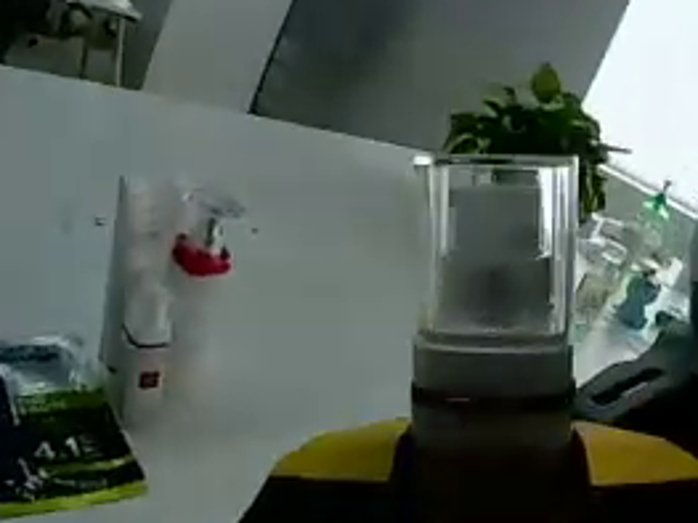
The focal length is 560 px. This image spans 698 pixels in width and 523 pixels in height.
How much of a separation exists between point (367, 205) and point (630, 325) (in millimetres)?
537

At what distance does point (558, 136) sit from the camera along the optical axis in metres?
1.079

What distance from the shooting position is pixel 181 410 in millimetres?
421

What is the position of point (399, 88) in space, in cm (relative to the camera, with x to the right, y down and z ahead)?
(27.9, -100.0, 315.2)

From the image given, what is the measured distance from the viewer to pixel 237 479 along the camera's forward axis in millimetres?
383

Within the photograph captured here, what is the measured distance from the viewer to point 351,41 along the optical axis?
3371 millimetres

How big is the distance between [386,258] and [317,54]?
9.959 feet

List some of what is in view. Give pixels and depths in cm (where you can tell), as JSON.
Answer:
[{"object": "tall white bottle", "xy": [149, 317], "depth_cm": 34.9}, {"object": "clear cap", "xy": [492, 293]}, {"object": "small red-topped sprayer", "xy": [203, 261], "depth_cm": 38.5}, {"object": "potted plant", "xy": [529, 131], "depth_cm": 107.7}]

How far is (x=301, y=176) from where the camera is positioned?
1.062m

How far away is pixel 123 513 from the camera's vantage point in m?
0.315

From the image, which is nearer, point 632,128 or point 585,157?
point 585,157

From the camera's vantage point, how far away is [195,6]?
8.330 ft

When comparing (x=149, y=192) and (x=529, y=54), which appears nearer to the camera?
(x=149, y=192)

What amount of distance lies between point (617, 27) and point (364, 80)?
1562 mm

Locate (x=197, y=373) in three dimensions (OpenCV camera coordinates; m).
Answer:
(-0.125, 0.092, 0.440)

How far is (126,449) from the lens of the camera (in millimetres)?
356

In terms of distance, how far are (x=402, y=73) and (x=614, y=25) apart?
4.173ft

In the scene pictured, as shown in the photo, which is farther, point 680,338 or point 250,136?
point 250,136
